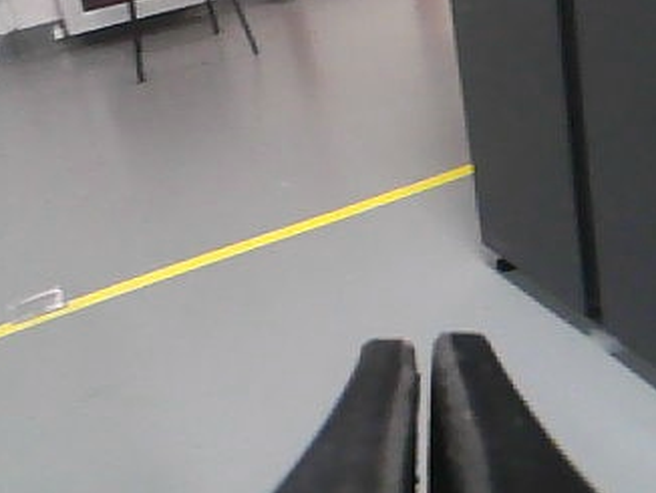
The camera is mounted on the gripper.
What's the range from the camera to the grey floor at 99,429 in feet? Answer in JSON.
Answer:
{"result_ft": 5.5}
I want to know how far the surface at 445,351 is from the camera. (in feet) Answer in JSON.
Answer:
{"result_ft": 0.4}
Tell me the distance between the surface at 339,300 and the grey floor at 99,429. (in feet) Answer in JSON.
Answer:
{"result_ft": 1.6}
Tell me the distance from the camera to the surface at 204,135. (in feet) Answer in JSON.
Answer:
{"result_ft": 9.5}
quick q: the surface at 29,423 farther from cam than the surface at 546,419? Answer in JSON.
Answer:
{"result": true}
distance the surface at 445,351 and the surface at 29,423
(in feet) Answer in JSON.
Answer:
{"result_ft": 5.7}
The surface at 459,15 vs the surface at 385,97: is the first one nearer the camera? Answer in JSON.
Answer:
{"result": true}
